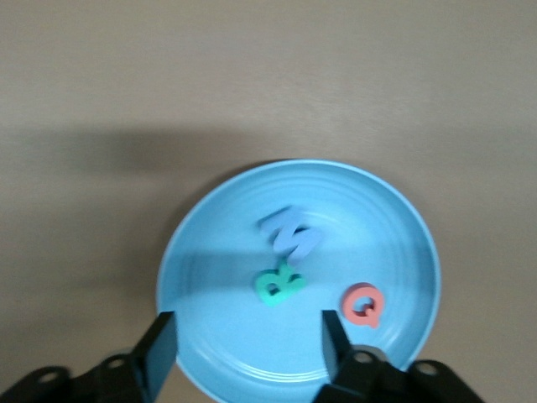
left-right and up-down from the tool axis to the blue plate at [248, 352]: left 0.005 meters and down 0.066 meters
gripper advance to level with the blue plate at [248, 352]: 0.080 meters
